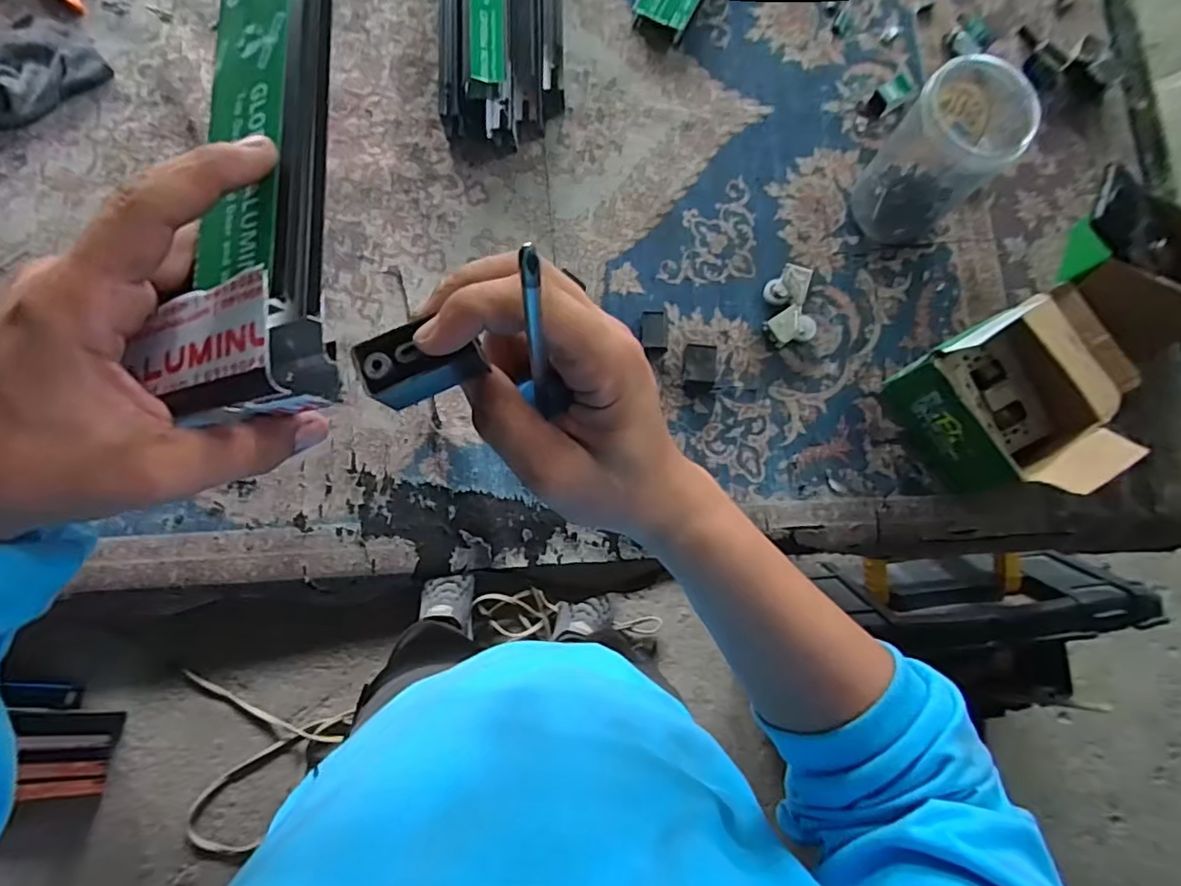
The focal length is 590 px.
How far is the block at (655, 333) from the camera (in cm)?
63.1
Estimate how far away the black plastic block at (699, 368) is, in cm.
62.4
